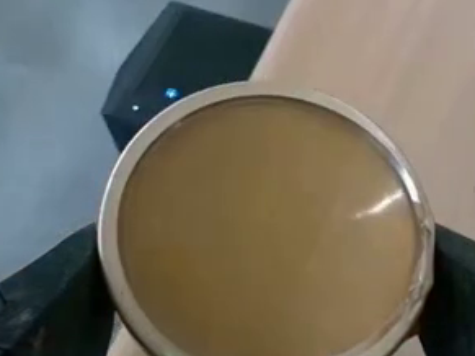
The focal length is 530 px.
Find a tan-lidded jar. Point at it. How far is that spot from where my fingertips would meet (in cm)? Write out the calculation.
Where the fingertips would meet: pixel (265, 244), depth ~ 11.0 cm
Tan-lidded jar: pixel (268, 219), depth ~ 9.5 cm
Ahead = object depth - fingertip depth = 9.5 - 11.0 = -1.5 cm
Right of the fingertips ~ -0.1 cm
Down from the fingertips ~ -0.7 cm
Total distance = sqrt(ahead**2 + right**2 + down**2) = sqrt((-1.5)**2 + (-0.1)**2 + (-0.7)**2) = 1.7 cm
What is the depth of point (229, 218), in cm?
9.5
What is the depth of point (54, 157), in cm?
135.5
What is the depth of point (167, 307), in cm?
8.9
